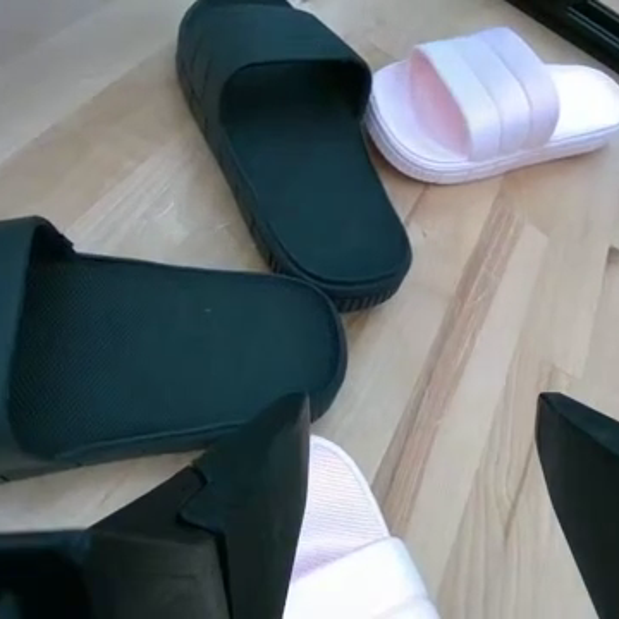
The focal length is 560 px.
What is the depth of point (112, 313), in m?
0.22
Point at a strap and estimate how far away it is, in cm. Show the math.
Location: (239, 36)
Endpoints: (183, 64), (356, 55)
Span in the image = sqrt((356 - 183)**2 + (64 - 55)**2) = 173 px
True span ~ 10.0 cm
Distance = focal length * true span / span in the image = 560 * 10.0 / 173 = 32.4 cm
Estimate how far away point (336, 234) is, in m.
0.29
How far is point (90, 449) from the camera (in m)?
0.20
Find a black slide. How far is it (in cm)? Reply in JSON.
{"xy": [317, 239], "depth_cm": 28.4}
